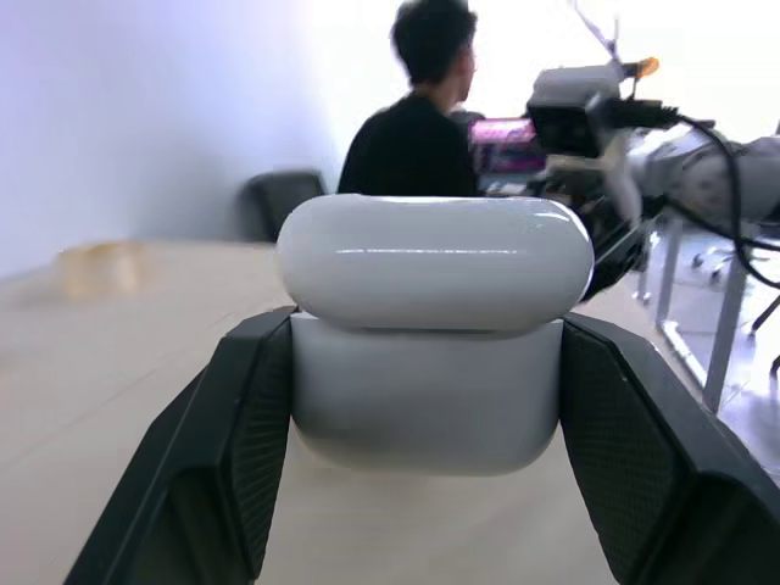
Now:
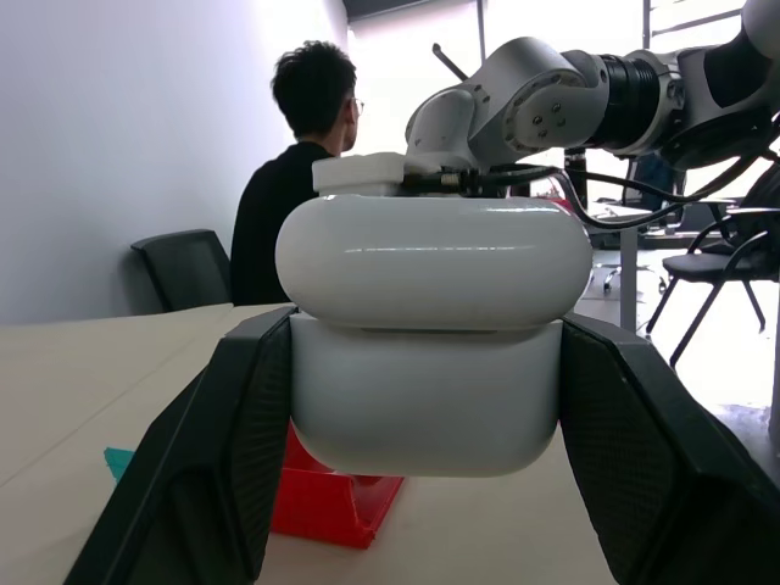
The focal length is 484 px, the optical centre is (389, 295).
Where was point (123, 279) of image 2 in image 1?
[239, 211]
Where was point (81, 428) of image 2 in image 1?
[212, 334]
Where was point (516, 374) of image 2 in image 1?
moved
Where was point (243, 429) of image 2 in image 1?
on the gripper
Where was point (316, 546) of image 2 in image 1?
hidden
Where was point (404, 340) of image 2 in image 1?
moved
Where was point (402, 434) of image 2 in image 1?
moved
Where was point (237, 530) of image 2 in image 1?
on the gripper
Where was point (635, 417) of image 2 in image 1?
on the gripper
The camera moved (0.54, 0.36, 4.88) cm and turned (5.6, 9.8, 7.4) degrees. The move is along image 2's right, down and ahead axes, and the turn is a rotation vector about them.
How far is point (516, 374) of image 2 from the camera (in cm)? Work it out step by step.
Match in image 1: it moved, so can't triangulate
Depth by eye ≈ 8.4 cm
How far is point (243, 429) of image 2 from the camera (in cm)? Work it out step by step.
Match in image 1: it moves with the camera, so can't triangulate
Depth by eye ≈ 6.4 cm
